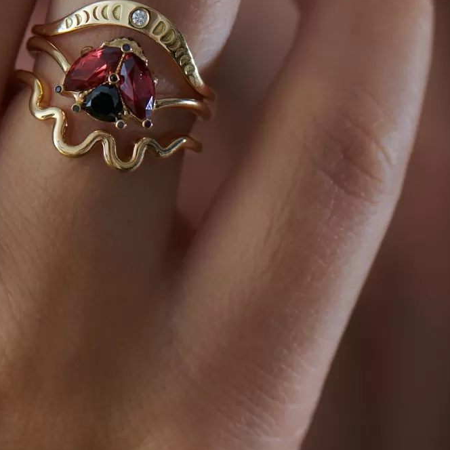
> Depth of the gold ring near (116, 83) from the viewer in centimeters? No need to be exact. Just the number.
16
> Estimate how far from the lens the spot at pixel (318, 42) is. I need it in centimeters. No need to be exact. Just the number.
17
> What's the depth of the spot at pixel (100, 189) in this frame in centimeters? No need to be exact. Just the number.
16
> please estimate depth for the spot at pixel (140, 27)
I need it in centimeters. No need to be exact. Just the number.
16
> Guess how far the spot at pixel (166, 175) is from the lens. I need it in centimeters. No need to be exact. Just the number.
17
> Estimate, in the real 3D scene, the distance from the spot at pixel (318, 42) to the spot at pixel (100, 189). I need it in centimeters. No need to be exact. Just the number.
3
